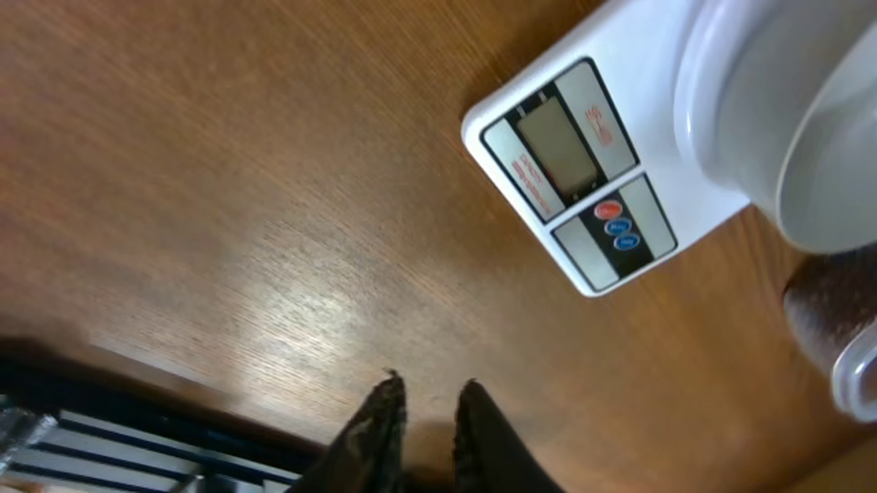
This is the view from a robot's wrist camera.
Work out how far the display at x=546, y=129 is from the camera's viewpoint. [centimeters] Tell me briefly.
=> The display at x=546, y=129 is at a depth of 19.9cm.
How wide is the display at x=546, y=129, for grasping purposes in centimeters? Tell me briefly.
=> The estimated width of the display at x=546, y=129 is 2.1cm.
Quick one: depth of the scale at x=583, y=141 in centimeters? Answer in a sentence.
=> The photo places the scale at x=583, y=141 at a depth of 20.7cm.
